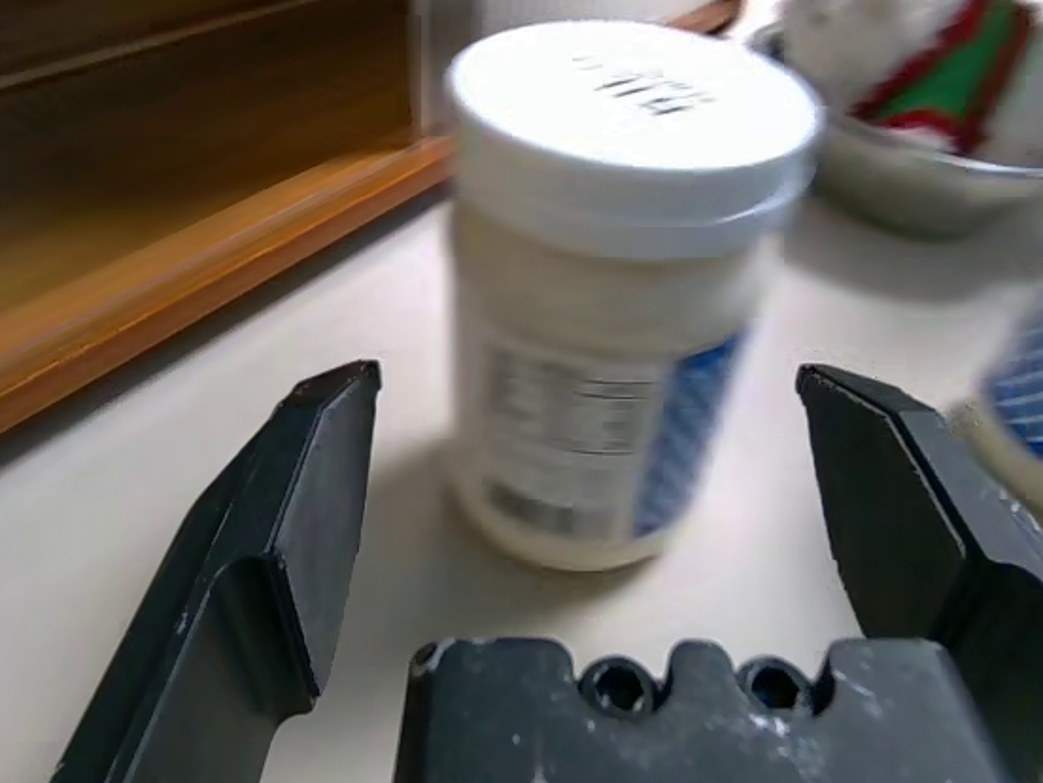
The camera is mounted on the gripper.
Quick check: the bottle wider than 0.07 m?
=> No
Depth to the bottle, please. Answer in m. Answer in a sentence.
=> The camera depth at the bottle is 0.113 m.
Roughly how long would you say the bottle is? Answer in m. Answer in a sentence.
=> Along its longest axis, the bottle measures 0.108 m.
